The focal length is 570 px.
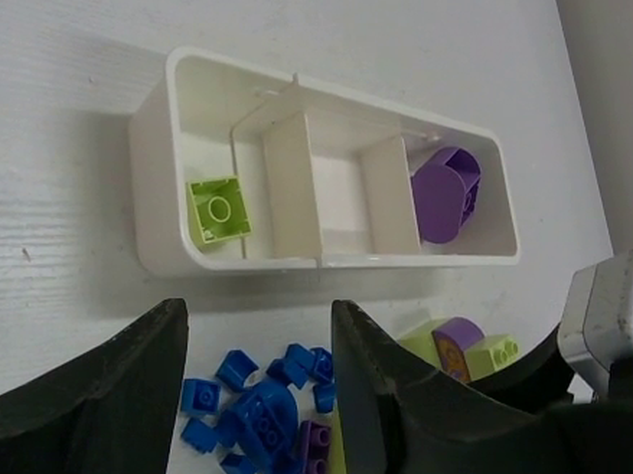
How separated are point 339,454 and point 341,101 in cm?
19.1

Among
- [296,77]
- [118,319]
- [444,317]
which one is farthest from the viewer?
[444,317]

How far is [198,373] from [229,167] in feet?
0.38

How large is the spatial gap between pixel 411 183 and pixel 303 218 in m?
0.12

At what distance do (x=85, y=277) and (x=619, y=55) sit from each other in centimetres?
74.0

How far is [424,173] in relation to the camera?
38.9 cm

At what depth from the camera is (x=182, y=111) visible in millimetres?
287

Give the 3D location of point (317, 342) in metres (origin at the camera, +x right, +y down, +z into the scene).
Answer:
(0.001, 0.063, 0.338)

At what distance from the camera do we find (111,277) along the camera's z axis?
0.26 meters

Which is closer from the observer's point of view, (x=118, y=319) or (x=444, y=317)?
(x=118, y=319)

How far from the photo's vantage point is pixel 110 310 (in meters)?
0.25

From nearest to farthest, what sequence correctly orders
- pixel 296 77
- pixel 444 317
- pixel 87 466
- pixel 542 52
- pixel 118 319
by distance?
1. pixel 87 466
2. pixel 118 319
3. pixel 296 77
4. pixel 444 317
5. pixel 542 52

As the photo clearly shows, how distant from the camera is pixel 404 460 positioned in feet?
0.22

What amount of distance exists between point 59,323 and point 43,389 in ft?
0.55

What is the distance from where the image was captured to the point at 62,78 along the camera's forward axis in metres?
0.26

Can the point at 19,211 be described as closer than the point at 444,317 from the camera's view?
Yes

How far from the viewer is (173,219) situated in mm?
226

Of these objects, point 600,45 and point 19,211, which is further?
point 600,45

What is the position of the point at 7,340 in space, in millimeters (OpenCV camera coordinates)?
(-126, 42, 221)

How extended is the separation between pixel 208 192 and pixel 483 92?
14.26 inches

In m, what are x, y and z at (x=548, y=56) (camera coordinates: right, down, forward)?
(0.279, -0.217, 0.696)

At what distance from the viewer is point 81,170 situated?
0.850ft

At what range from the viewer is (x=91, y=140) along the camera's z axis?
26.6 centimetres
